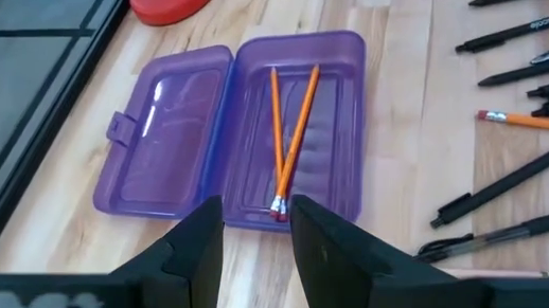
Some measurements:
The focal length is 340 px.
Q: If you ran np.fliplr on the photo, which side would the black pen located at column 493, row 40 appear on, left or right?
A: left
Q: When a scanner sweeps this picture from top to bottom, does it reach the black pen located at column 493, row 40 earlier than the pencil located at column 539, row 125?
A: yes
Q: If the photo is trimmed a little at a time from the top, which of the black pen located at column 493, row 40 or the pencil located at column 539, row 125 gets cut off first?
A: the black pen
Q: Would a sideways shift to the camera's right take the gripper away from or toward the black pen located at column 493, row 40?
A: toward
